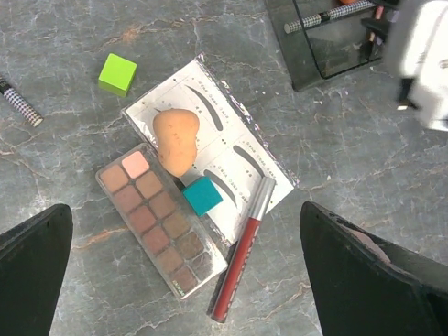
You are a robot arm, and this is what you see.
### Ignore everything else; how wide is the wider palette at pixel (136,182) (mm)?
51

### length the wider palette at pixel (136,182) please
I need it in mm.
128

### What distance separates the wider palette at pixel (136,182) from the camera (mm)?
335

